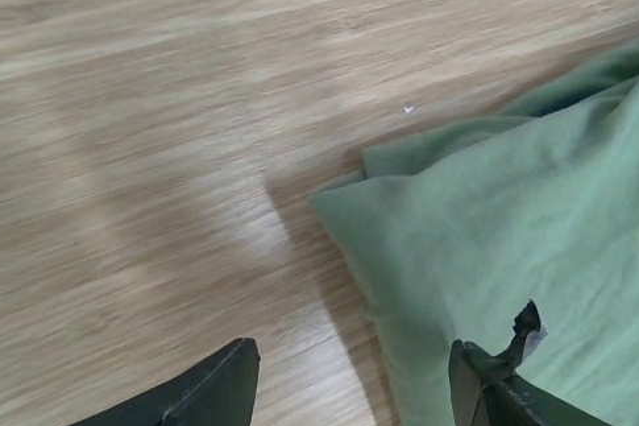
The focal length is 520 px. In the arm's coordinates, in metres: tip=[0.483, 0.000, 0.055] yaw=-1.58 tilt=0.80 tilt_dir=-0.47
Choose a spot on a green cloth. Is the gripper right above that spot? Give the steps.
Green cloth: pixel (614, 199)
Spot straight below the gripper: (308, 325)
Offset right in the picture ≈ 0.108 m
Offset up in the picture ≈ 0.045 m
Picture right, in the arm's axes = (cos(yaw), sin(yaw)) = (cos(-1.58), sin(-1.58)) = (-0.009, -1.000)
Picture up, in the arm's axes = (-sin(yaw), cos(yaw)) = (1.000, -0.009)
Move = offset right × picture right + offset up × picture up = 0.108 × (-0.009, -1.000) + 0.045 × (1.000, -0.009) = (0.044, -0.108) m
Target = tip + move = (0.483, 0.000) + (0.044, -0.108) = (0.527, -0.108) m
Length of the move = √(0.044² + (-0.108)²) = 0.117 m
Lined up (within 0.02 m)? 0.117 ≥ 0.02, so no
